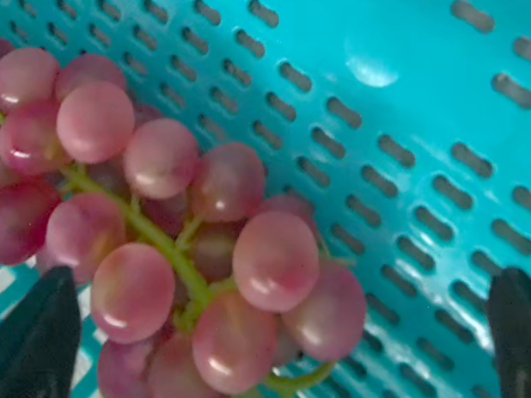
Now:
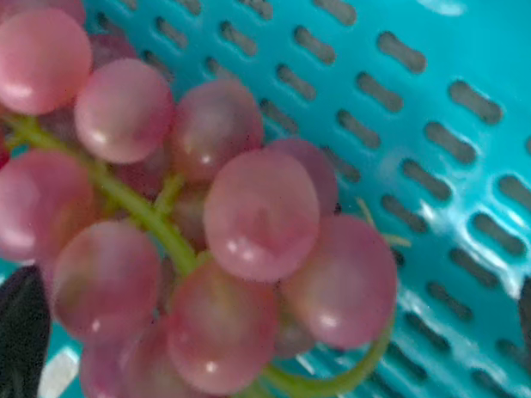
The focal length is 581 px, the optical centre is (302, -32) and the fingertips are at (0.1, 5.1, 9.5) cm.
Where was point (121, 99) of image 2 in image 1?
[160, 154]
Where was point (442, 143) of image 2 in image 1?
[373, 182]
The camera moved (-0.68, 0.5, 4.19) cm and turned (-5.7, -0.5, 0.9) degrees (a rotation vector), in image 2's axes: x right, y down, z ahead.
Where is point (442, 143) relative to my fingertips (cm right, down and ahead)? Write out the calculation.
Match in image 1: (373, 182)
Lens distortion: small
With the camera's turn undone = (373, 182) rotated by (5.7, 0.5, -0.9) degrees = (379, 118)
Parallax in x = 379 - 442 = -63 px
Pixels from centre = 379 - 302 = 77 px
Depth = (focal length * move right - pixels from centre * move ahead) / parallax = (581 * (-0.68) - 77 * 4.19) / (-63) = (-395.08 - 322.63) / (-63) = -717.71 / (-63) = 11.4 cm
Right of the camera ≈ 2.7 cm
Down from the camera ≈ 3.2 cm
From the fingertips = (right, down, depth) - fingertips = (2.7, 3.2, 11.4) - (0.1, 5.1, 9.5) = (2.6, -1.9, 1.9) cm
Would closing now pinch that exact spot? no
